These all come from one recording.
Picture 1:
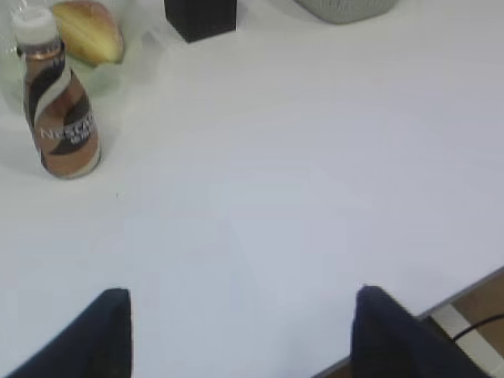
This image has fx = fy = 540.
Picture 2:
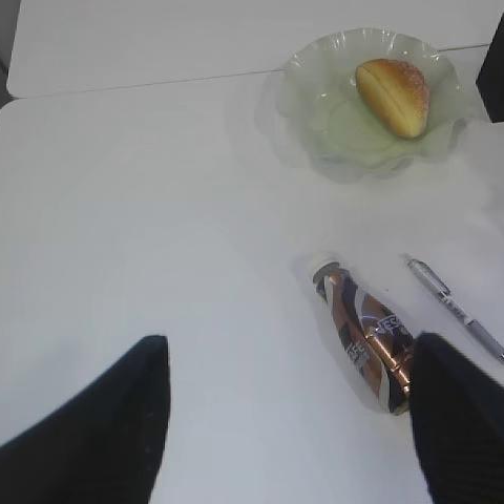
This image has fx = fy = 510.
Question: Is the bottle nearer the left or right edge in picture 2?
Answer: Right

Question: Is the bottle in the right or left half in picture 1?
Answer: Left

